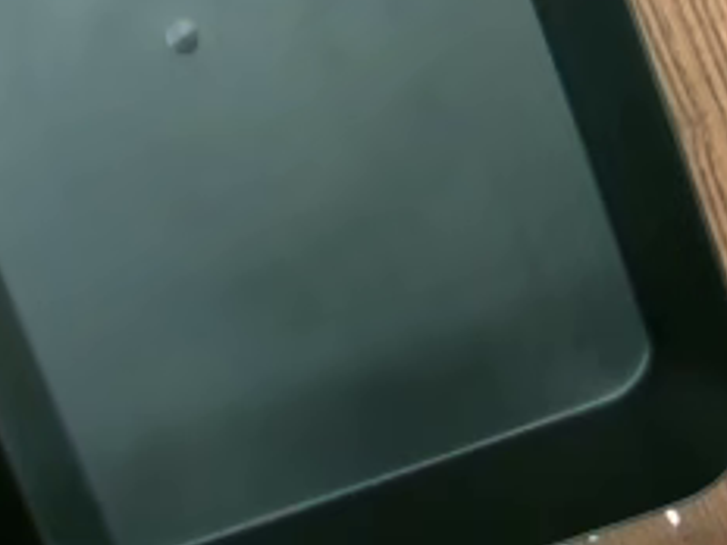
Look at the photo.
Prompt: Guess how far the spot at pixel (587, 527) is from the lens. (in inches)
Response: 9 inches

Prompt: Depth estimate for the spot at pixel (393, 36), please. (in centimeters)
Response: 25 centimeters

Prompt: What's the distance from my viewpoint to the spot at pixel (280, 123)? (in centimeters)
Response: 25 centimeters

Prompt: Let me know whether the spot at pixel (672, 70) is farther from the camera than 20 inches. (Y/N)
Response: N

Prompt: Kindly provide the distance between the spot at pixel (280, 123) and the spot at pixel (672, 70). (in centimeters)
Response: 10 centimeters

